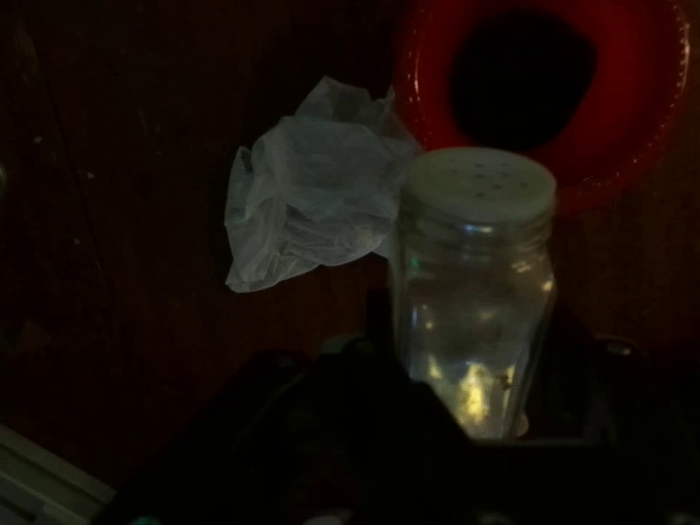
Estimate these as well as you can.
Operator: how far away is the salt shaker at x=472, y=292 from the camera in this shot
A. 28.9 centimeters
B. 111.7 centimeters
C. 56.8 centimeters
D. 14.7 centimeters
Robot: D
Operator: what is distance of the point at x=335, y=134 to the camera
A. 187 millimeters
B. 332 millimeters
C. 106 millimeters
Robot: B
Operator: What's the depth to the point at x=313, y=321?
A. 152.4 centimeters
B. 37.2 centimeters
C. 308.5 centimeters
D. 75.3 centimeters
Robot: B
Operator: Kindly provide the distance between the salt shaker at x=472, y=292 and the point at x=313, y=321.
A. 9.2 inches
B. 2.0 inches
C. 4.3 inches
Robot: A
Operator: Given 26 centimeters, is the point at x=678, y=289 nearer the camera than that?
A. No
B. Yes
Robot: A
